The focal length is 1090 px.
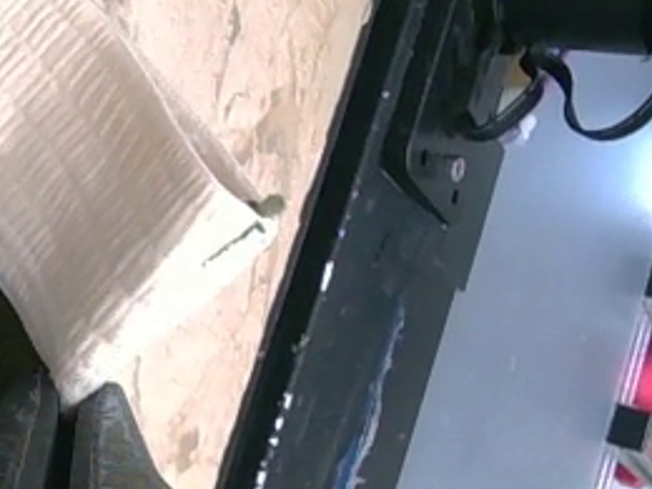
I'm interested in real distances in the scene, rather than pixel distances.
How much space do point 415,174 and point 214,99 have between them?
0.12 meters

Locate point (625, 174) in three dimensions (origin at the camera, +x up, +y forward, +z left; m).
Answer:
(0.044, 0.718, -0.181)

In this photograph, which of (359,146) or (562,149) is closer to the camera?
(359,146)

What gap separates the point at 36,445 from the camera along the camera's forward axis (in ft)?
0.36

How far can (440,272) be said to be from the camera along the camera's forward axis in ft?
1.48

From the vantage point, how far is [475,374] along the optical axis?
1.698 feet

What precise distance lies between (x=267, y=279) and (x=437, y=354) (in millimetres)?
146

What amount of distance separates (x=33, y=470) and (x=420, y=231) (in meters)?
0.33

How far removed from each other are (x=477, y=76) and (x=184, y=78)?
164 mm

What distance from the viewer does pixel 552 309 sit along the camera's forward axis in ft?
2.03

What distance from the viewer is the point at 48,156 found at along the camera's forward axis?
0.452ft

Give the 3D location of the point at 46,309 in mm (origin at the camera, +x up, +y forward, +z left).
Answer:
(-8, 134, 36)

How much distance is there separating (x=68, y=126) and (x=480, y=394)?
1.371ft

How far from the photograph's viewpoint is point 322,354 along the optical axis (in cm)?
37.6

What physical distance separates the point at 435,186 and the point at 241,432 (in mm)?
123

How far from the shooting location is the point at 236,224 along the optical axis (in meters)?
0.13

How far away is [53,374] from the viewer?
132mm

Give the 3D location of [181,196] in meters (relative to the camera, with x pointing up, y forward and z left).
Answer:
(0.006, 0.130, 0.018)

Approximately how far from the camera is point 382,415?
0.42 metres
